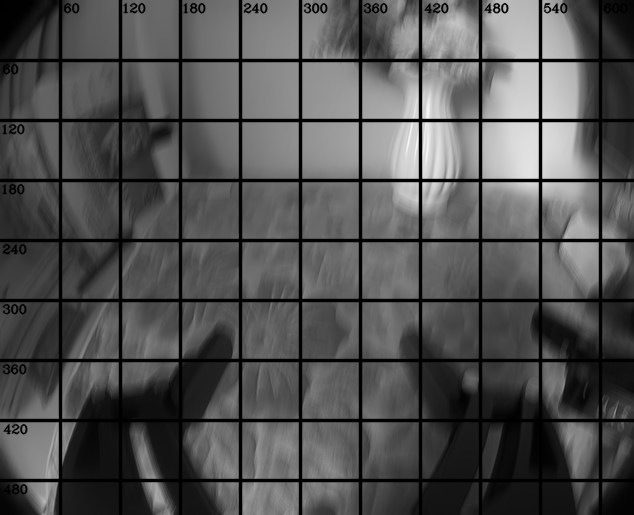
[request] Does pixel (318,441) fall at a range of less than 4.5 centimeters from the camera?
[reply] No
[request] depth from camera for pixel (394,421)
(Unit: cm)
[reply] 11.0 centimeters
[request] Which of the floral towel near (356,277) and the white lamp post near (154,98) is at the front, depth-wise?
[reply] The floral towel
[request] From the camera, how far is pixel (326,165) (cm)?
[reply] 36.7 centimeters
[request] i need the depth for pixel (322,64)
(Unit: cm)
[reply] 25.7 centimeters
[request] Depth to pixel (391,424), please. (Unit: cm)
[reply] 10.9 centimeters
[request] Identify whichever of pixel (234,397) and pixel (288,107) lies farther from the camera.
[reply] Pixel (288,107)
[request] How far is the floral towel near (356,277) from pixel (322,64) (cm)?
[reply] 30.0 centimeters
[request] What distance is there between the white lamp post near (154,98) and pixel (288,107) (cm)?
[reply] 20.6 centimeters
